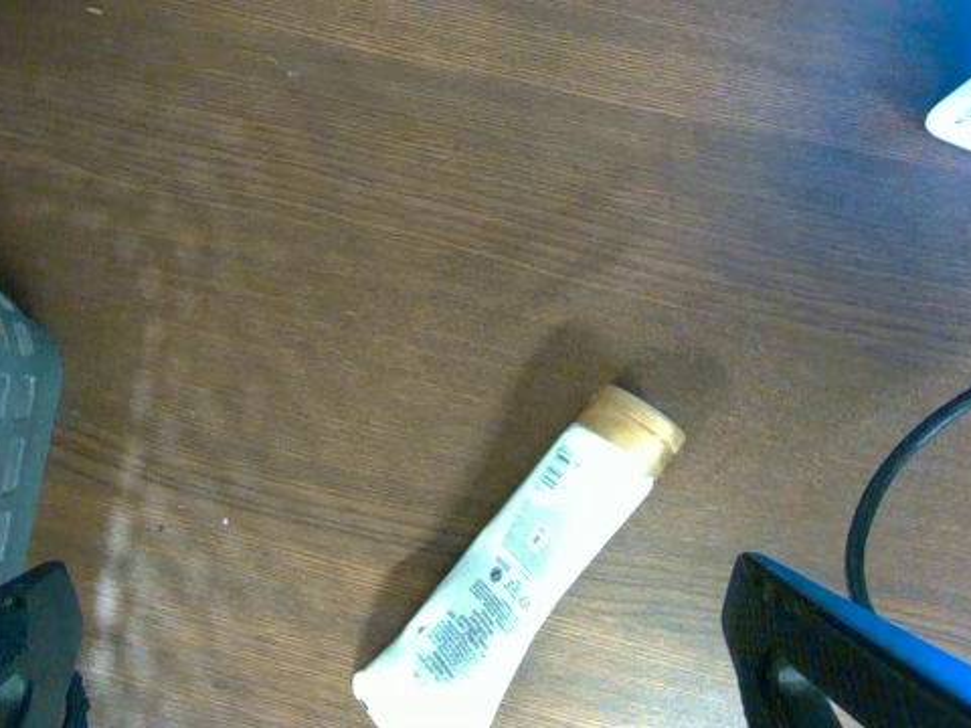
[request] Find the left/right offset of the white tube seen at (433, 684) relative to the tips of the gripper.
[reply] 14 mm right
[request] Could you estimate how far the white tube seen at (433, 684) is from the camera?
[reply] 313 mm
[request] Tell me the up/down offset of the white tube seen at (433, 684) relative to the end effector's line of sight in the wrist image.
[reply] 203 mm down
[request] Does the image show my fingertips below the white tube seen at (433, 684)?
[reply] no
